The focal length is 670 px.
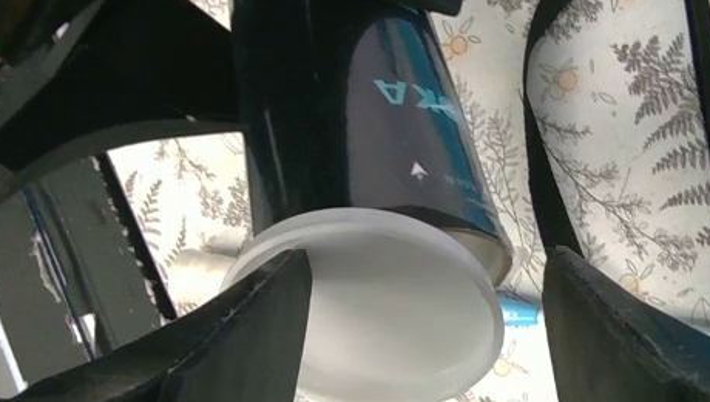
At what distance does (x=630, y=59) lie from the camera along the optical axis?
1.028 feet

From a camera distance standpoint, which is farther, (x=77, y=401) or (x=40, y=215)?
(x=40, y=215)

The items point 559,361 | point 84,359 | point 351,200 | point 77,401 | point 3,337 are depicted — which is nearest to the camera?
point 77,401

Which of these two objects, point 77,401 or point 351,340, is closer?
point 77,401

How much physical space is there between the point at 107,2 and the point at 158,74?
2.5 cm

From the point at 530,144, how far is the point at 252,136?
0.609 feet

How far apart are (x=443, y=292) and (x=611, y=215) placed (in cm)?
19.3

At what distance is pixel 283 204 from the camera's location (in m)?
0.170

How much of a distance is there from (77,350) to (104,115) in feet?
1.006

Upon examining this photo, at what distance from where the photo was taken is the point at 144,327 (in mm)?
435

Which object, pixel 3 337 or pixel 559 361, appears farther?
pixel 3 337

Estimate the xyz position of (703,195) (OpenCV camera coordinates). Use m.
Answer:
(0.165, -0.002, 0.300)

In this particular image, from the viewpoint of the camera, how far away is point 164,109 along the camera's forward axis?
206 millimetres

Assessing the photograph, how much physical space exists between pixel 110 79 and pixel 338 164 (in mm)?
79

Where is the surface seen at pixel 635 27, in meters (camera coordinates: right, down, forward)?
(0.138, -0.085, 0.312)

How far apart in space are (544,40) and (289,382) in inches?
10.08

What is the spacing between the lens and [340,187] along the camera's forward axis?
0.529 ft

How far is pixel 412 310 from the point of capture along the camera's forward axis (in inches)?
6.36

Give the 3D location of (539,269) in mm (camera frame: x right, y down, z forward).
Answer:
(94, 35, 332)

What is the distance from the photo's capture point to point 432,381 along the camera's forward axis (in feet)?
0.579

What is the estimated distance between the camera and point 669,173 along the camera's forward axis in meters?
0.306

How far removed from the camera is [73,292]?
1.499 feet

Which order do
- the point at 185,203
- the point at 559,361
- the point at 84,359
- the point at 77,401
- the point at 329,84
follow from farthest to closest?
1. the point at 84,359
2. the point at 185,203
3. the point at 329,84
4. the point at 559,361
5. the point at 77,401
